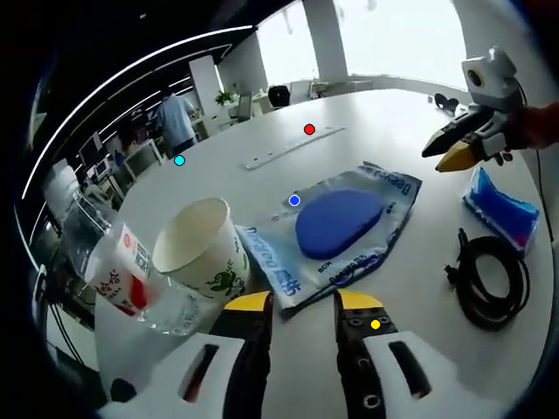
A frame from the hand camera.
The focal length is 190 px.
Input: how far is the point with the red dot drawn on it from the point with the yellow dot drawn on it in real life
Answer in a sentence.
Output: I'd say 20.3 inches.
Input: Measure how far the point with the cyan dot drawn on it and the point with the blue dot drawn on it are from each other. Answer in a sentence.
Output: They're about 24.6 inches apart.
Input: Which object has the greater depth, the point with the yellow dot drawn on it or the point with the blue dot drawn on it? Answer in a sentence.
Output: Probably the point with the blue dot drawn on it.
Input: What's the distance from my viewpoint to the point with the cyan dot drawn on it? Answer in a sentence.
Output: I'd estimate 23.7 inches.
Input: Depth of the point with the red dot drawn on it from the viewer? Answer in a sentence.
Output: That's 19.4 inches.
